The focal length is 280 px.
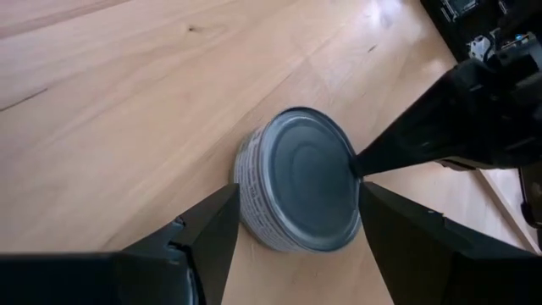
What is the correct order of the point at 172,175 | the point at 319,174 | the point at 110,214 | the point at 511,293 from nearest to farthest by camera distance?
1. the point at 511,293
2. the point at 110,214
3. the point at 172,175
4. the point at 319,174

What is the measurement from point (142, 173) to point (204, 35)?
4.08 inches

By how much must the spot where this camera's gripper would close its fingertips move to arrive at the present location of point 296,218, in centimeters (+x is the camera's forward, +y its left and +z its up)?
(3.9, -0.5, -1.7)

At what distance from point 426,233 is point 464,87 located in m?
0.12

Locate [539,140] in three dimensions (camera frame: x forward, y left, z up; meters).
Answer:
(0.138, -0.137, 0.006)

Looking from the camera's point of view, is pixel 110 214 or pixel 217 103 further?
pixel 217 103

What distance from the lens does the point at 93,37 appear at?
0.14 metres

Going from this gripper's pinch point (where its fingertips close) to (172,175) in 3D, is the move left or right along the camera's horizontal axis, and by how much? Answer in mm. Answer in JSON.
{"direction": "left", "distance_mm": 61}

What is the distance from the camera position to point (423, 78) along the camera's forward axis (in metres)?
0.41

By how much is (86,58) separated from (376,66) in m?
0.29

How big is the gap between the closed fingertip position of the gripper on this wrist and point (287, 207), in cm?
4.0

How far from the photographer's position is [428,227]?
0.222 feet

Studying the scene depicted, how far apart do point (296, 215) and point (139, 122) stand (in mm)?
97

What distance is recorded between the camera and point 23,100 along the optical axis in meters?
0.12

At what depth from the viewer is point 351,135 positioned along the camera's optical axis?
0.832 ft

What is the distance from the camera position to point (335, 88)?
0.855 feet

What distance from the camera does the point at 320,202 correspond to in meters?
0.16

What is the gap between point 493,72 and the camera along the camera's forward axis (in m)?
0.14

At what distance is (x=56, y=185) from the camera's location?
0.12 m

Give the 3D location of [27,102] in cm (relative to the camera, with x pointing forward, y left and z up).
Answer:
(11.7, 10.4, 2.2)

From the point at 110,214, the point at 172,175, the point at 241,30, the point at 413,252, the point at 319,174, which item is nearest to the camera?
the point at 413,252

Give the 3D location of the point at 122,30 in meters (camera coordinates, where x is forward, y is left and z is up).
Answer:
(0.152, 0.081, 0.068)

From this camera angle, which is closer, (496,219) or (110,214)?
(110,214)

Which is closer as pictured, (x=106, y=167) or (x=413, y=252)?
(x=413, y=252)

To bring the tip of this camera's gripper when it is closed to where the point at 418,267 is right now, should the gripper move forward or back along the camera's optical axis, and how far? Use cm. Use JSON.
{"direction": "back", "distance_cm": 4.0}

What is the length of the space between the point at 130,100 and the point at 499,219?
1.745ft
